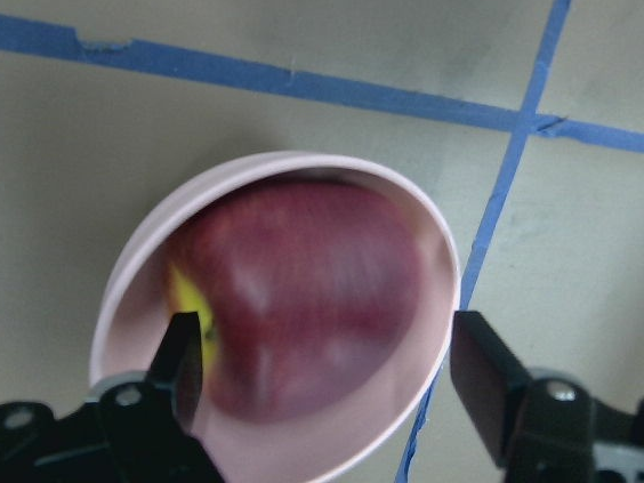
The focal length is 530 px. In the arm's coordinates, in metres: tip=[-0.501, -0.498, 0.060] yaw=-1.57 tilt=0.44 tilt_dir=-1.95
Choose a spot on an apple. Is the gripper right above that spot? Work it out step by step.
Apple: pixel (297, 271)
Where the gripper would land: (322, 331)
Gap right in the image ≈ -0.005 m
Gap up in the image ≈ 0.019 m
Image right, in the arm's axes = (cos(yaw), sin(yaw)) = (cos(-1.57), sin(-1.57)) = (0.001, -1.000)
Image up, in the arm's axes = (-sin(yaw), cos(yaw)) = (1.000, 0.001)
Move = gap right * image right + gap up * image up = -0.005 * (0.001, -1.000) + 0.019 * (1.000, 0.001) = (0.019, 0.005) m
Goal = tip + move = (-0.501, -0.498) + (0.019, 0.005) = (-0.482, -0.493) m
Distance to move = sqrt(0.019^2 + 0.005^2) = 0.01965 m
Lined up (within 0.02 m)? 0.01965 < 0.02, so yes
